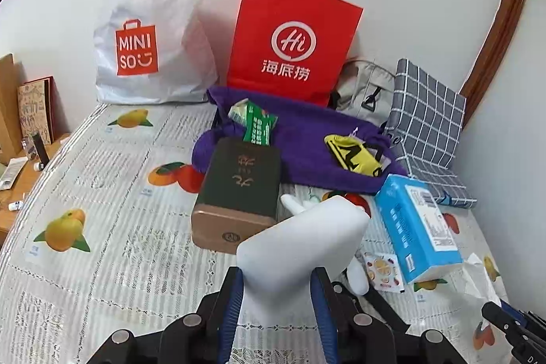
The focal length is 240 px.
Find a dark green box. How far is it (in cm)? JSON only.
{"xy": [237, 194], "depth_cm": 23.0}
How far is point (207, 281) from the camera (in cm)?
23.1
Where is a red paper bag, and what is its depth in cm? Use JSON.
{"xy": [292, 40], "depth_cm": 38.0}
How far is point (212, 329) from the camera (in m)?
0.07
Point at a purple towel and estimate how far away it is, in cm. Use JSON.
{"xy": [300, 151], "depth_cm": 40.4}
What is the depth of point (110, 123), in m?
0.34
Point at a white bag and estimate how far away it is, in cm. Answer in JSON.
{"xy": [150, 28], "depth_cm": 26.0}
